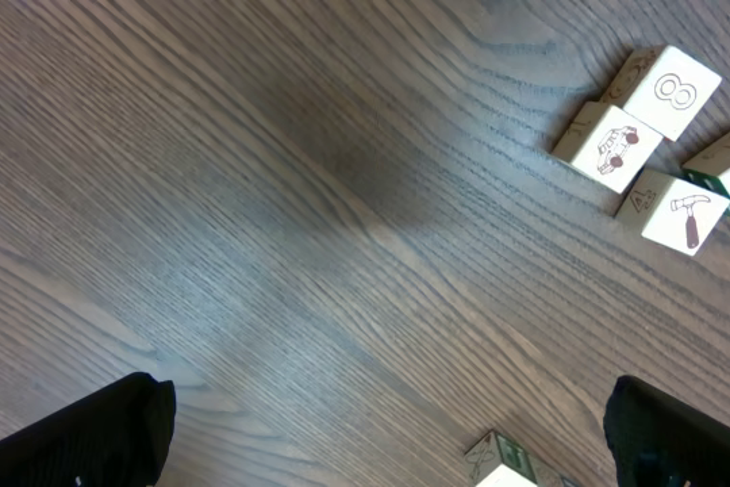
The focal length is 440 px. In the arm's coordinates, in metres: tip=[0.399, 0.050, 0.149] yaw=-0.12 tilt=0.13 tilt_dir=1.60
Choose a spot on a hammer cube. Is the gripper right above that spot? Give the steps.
Hammer cube: at (684, 218)
Spot straight below the gripper: (379, 214)
Offset right in the picture ≈ 0.146 m
Offset up in the picture ≈ 0.009 m
Picture right, in the arm's axes = (cos(yaw), sin(yaw)) = (cos(-0.12), sin(-0.12)) = (0.993, -0.120)
Picture up, in the arm's axes = (-sin(yaw), cos(yaw)) = (0.120, 0.993)
Move = offset right * picture right + offset up * picture up = 0.146 * (0.993, -0.120) + 0.009 * (0.120, 0.993) = (0.146, -0.009) m
Goal = tip + move = (0.399, 0.050) + (0.146, -0.009) = (0.545, 0.041) m
Length of the move = sqrt(0.146^2 + (-0.009)^2) = 0.146 m
Lined up (within 0.02 m)? 0.146 >= 0.02, so no
